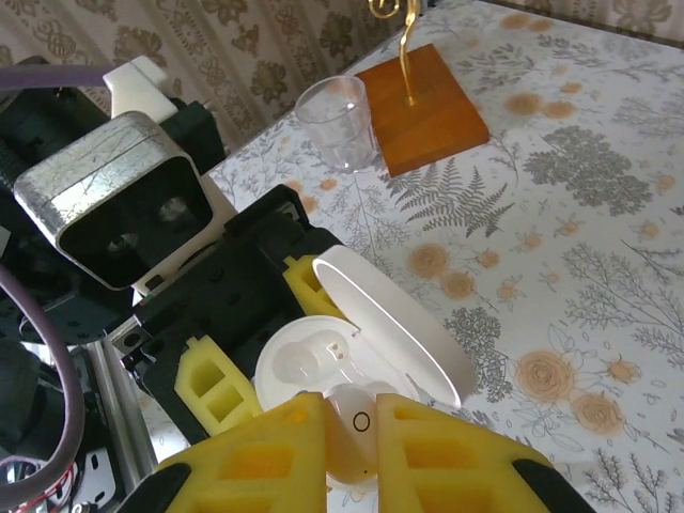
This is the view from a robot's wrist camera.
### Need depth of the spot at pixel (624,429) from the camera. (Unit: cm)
28.9 centimetres

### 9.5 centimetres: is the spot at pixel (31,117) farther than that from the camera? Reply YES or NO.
YES

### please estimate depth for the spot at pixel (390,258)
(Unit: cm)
43.3 centimetres

